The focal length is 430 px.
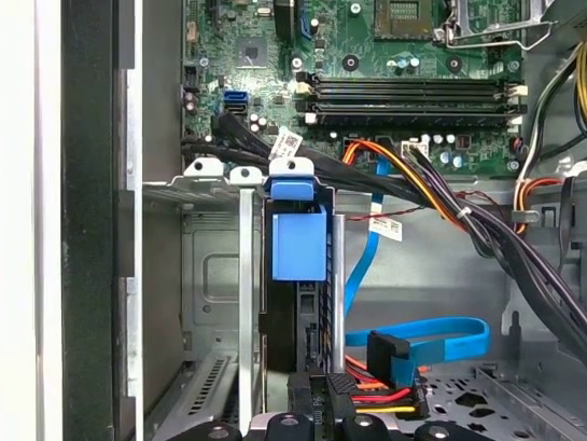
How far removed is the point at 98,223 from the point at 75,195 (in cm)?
1.3

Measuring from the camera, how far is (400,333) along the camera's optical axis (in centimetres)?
20.9

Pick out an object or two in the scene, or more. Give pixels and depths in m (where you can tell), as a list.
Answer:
- red-yellow power plug [380,397]: 0.169 m
- blue data cable [464,347]
- disk [296,247]: 0.168 m

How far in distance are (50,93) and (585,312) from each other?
382mm

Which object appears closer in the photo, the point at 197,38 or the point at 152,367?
the point at 152,367

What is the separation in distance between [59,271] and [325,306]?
0.334 feet

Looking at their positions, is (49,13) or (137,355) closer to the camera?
(137,355)

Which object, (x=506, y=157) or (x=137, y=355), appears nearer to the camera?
(x=137, y=355)

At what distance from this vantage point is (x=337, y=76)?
31.2 centimetres

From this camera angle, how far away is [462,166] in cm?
31.2

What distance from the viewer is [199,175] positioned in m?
0.167

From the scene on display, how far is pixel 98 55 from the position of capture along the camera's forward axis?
15.1cm

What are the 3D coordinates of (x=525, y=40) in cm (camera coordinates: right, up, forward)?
(16.7, 13.0, 30.7)

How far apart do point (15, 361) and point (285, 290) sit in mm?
273

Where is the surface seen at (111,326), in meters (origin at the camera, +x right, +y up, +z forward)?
(-0.065, -0.038, 0.151)

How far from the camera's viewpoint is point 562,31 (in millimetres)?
290

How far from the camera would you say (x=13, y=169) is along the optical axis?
327 mm

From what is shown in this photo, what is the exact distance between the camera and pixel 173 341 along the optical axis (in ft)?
0.922
